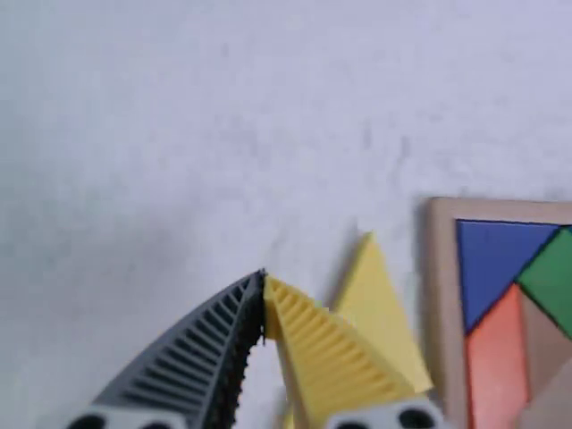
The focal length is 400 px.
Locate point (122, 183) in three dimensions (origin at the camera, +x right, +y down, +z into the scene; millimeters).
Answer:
(-71, -14, 175)

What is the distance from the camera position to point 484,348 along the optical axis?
0.169 m

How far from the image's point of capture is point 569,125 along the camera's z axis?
7.73 inches

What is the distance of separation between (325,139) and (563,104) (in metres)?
0.120

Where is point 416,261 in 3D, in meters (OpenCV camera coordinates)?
(0.058, 0.020, 0.178)

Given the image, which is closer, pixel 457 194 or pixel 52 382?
pixel 52 382

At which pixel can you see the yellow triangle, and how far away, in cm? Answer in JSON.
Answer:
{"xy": [375, 299], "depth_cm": 16.9}

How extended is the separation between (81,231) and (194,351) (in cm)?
10.4

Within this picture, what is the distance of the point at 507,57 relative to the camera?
0.662 ft

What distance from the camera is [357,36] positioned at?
7.79 inches

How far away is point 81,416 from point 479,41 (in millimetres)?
223

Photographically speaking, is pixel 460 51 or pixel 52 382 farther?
pixel 460 51

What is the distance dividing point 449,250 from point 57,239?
0.166 meters

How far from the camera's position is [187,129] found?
18.2 centimetres

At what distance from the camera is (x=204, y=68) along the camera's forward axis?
188mm

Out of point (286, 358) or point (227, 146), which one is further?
point (227, 146)

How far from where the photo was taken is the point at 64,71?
7.21 inches

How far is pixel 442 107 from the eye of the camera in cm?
19.3
